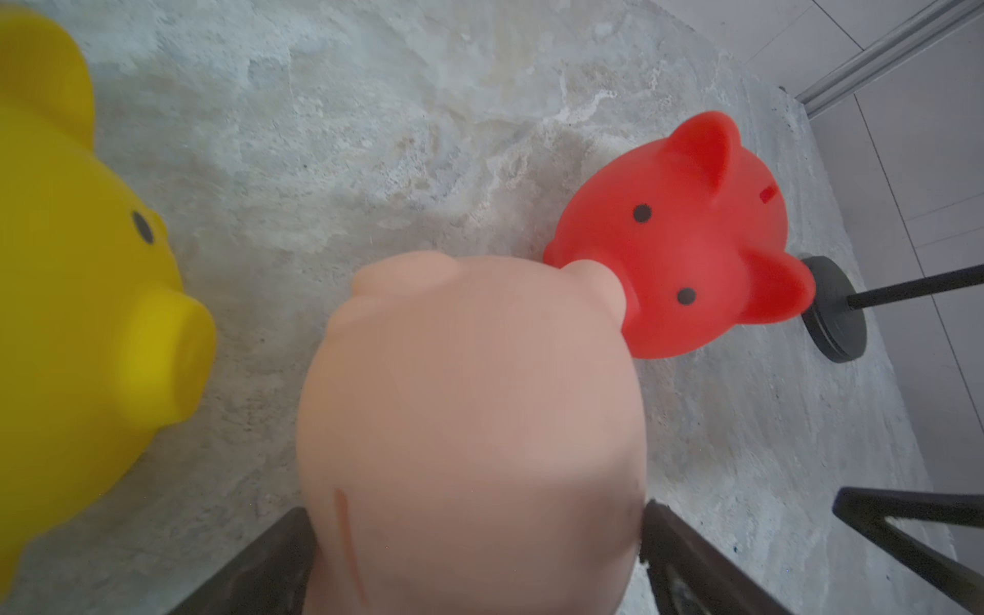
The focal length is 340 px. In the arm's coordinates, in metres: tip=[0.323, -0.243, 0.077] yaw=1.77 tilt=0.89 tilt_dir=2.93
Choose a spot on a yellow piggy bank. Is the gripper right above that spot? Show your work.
Yellow piggy bank: at (107, 340)
Spot straight below the gripper: (416, 489)
Offset right in the image ≈ -0.084 m
Offset up in the image ≈ 0.036 m
Image right, in the arm's axes = (cos(yaw), sin(yaw)) = (cos(1.77), sin(1.77)) = (-0.198, 0.980)
Image up, in the arm's axes = (-sin(yaw), cos(yaw)) = (-0.980, -0.198)
Move = offset right * image right + offset up * image up = -0.084 * (-0.198, 0.980) + 0.036 * (-0.980, -0.198) = (-0.019, -0.089) m
Target = tip + move = (0.323, -0.243) + (-0.019, -0.089) = (0.304, -0.332) m
Distance to move = sqrt((-0.019)^2 + (-0.089)^2) = 0.091 m
Lined up (within 0.02 m)? 0.091 >= 0.02, so no
